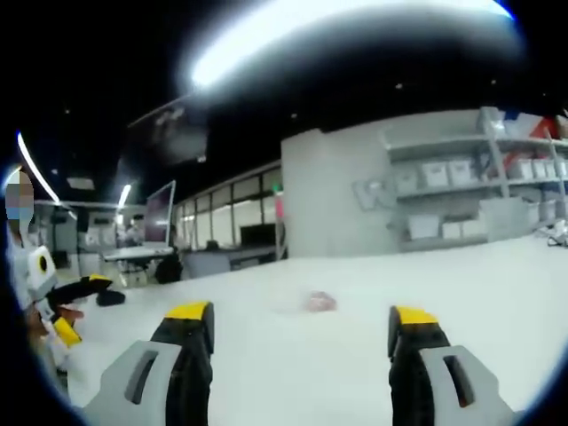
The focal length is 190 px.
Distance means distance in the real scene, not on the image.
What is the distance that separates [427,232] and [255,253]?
2.294 m

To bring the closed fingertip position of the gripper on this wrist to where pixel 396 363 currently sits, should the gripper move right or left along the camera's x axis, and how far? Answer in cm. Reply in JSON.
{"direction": "right", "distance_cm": 3.3}

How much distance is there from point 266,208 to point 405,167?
2815 millimetres

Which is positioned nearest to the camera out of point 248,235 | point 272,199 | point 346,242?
point 346,242

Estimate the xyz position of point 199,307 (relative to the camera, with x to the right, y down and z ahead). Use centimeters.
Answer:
(-6.2, 5.6, 9.9)

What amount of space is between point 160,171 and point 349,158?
8.773 feet

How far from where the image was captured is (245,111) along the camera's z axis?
250.0 centimetres

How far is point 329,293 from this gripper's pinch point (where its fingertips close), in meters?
0.371

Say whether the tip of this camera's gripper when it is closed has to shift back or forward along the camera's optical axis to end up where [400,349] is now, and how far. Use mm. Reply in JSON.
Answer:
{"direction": "back", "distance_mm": 67}

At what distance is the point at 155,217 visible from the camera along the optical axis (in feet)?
2.025

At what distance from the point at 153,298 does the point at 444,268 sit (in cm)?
91.2

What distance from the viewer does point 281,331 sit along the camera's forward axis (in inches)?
10.83

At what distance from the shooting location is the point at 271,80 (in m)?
1.928

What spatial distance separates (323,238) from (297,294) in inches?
93.31

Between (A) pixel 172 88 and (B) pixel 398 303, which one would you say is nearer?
(B) pixel 398 303

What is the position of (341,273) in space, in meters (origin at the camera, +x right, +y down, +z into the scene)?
(0.169, 0.204, 0.684)

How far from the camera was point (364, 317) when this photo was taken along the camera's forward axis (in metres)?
0.295

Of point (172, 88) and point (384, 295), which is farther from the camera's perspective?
point (172, 88)

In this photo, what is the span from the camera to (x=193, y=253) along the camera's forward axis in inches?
95.96

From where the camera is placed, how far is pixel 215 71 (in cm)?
126.4

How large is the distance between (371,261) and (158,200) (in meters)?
1.029

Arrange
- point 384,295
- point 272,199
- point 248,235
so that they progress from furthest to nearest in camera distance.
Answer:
point 272,199, point 248,235, point 384,295

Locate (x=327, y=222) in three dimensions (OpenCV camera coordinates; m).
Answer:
(0.455, 0.033, 2.816)

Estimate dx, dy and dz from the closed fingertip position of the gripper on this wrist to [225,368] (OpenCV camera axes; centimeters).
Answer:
(-9.8, 12.6, 3.6)

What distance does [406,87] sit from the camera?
1.756m

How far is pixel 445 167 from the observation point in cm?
157.1

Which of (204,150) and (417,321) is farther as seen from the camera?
(204,150)
